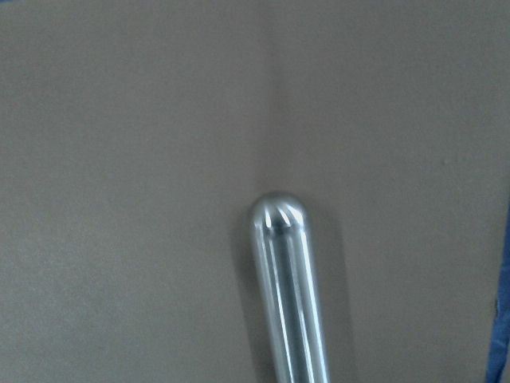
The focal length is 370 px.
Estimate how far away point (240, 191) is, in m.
0.154
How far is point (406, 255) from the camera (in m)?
0.165
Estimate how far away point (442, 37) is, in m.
0.133
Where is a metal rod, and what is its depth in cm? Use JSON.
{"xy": [280, 231], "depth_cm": 15.3}
